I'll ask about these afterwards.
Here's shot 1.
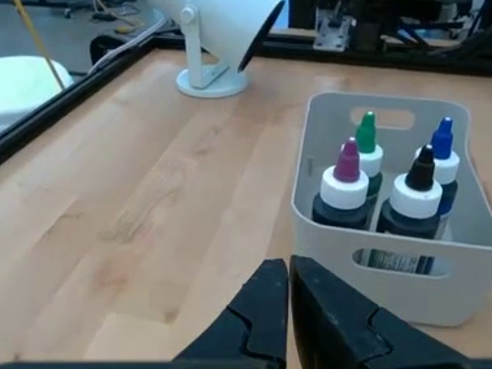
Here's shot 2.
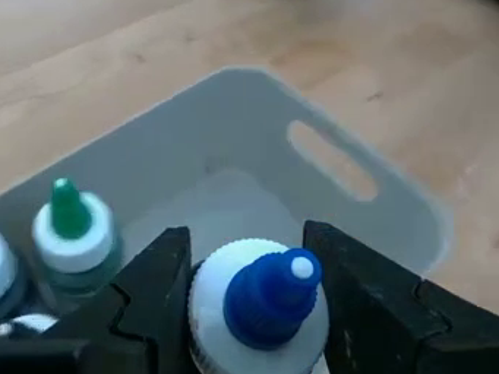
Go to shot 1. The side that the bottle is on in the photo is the right.
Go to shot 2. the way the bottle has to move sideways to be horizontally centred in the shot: right.
